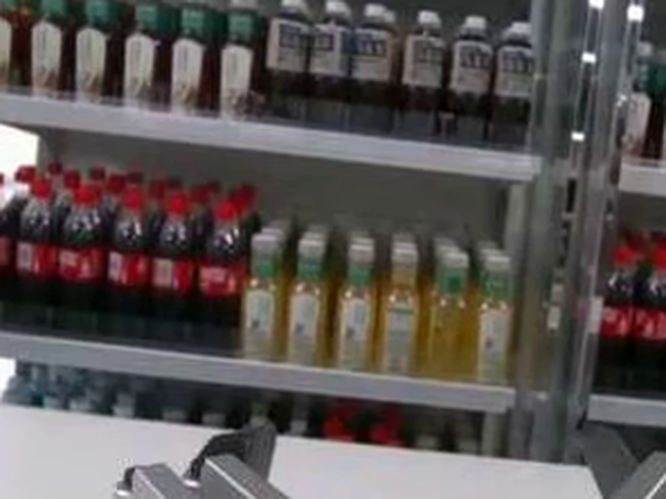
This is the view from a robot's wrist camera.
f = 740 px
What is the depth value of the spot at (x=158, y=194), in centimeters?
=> In camera coordinates, the spot at (x=158, y=194) has a depth of 133 cm.
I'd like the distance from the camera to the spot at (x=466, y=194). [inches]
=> The spot at (x=466, y=194) appears at a camera distance of 57 in.
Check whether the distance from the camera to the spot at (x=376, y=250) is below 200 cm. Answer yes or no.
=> Yes.
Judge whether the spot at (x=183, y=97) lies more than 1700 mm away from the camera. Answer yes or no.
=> No.
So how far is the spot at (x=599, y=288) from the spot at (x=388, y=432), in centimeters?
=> Between the spot at (x=599, y=288) and the spot at (x=388, y=432), the distance is 42 cm.
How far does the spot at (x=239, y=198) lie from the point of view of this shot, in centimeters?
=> The camera is separated from the spot at (x=239, y=198) by 130 cm.
